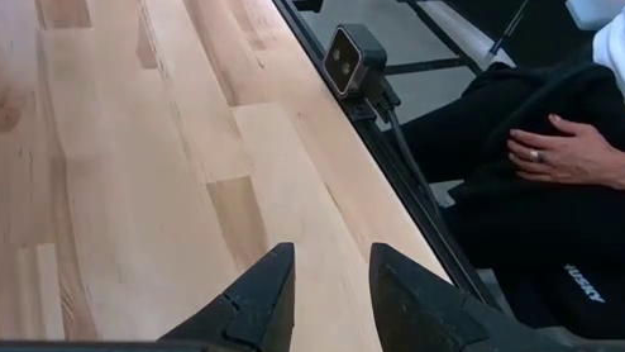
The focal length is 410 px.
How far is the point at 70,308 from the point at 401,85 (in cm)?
183.0

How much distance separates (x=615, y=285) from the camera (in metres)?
0.622

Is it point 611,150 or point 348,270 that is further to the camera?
point 611,150

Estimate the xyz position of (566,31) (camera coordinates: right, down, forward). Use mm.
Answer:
(1111, -634, 1839)

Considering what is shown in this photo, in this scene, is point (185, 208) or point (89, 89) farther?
point (89, 89)

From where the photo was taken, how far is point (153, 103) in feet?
1.029

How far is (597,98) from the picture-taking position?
2.114 ft

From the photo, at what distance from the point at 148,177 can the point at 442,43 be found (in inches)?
86.88

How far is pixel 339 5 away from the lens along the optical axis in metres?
2.244

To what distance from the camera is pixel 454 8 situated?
236.3 cm

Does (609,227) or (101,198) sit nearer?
(101,198)

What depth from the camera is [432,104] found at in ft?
6.059

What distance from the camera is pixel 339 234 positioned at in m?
0.273

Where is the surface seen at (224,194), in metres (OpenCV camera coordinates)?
(-0.059, 0.012, 0.273)

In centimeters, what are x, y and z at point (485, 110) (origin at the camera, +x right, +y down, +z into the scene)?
(31.9, -12.0, 77.0)

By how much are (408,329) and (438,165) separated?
752mm

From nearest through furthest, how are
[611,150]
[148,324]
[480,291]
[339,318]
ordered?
[148,324]
[339,318]
[480,291]
[611,150]

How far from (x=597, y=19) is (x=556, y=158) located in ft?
0.676

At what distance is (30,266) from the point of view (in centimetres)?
21.5

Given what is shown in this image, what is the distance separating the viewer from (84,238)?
9.13 inches

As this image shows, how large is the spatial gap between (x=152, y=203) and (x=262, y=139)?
0.096 metres

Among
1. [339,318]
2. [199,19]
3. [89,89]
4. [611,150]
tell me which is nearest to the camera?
[339,318]

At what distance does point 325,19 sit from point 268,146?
1.982m
